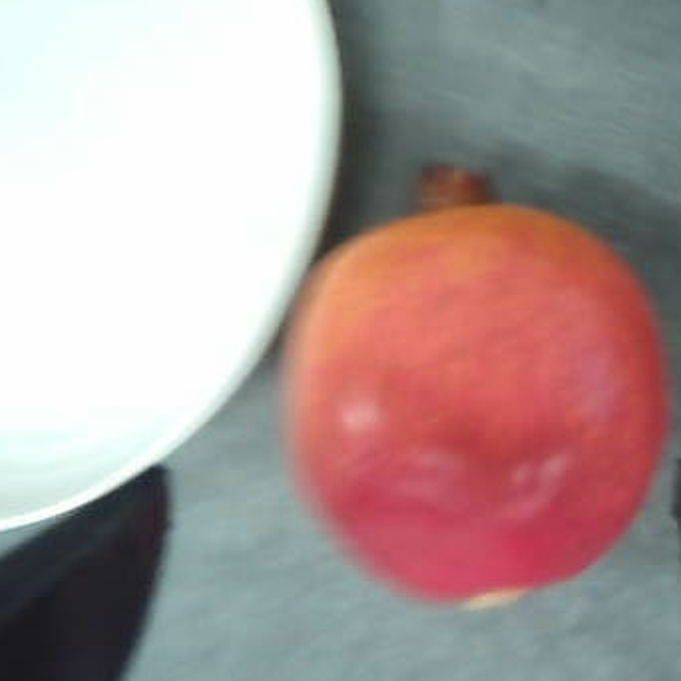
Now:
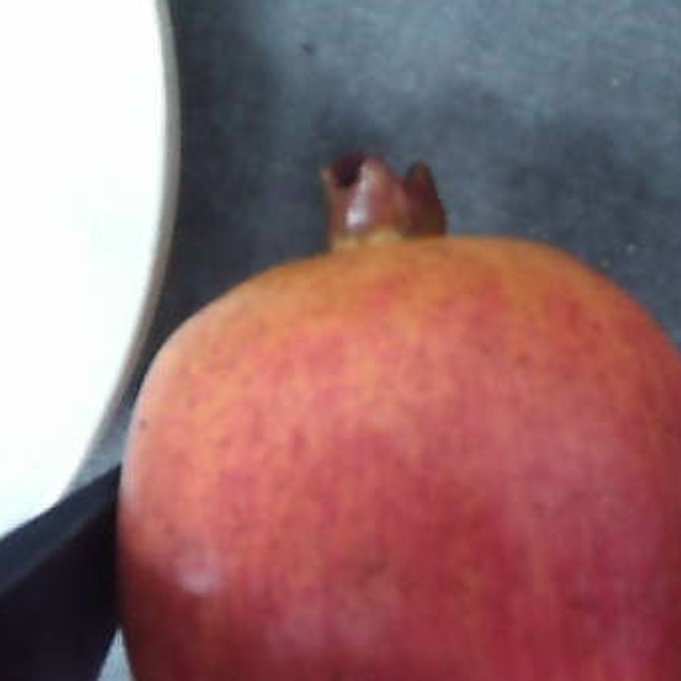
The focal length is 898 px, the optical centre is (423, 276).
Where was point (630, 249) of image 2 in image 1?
[621, 247]
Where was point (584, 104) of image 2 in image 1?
[593, 154]
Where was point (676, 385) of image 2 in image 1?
[633, 286]
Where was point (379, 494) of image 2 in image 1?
[464, 303]
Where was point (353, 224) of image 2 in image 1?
[443, 202]
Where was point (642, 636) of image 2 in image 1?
[602, 392]
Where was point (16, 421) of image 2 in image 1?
[203, 351]
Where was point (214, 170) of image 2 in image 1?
[349, 192]
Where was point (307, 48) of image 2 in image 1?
[417, 116]
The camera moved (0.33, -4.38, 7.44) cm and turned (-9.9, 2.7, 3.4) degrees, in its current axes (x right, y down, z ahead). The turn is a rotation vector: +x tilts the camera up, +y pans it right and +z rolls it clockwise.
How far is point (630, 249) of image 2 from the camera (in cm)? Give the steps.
Match in image 1: (621, 247)
Lens distortion: small
With the camera's turn undone = (621, 247) rotated by (9.9, -2.7, -3.4) degrees = (574, 80)
Disparity in y = 80 - 249 = -169 px
Pixels from centre = 80 - 276 = -196 px
Depth = (focal length * move down - pixels from centre * move ahead) / disparity = (898 * (-4.38) - (-196) * 7.44) / (-169) = (-3933.24 - (-1458.24)) / (-169) = -2475 / (-169) = 14.6 cm
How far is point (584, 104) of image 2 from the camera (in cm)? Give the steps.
Match in image 1: (593, 154)
Lens distortion: small
With the camera's turn undone = (593, 154) rotated by (9.9, -2.7, -3.4) degrees = (543, -17)
Disparity in y = -17 - 104 = -121 px
Pixels from centre = -17 - 276 = -293 px
Depth = (focal length * move down - pixels from centre * move ahead) / disparity = (898 * (-4.38) - (-293) * 7.44) / (-121) = (-3933.24 - (-2179.92)) / (-121) = -1753.32 / (-121) = 14.5 cm
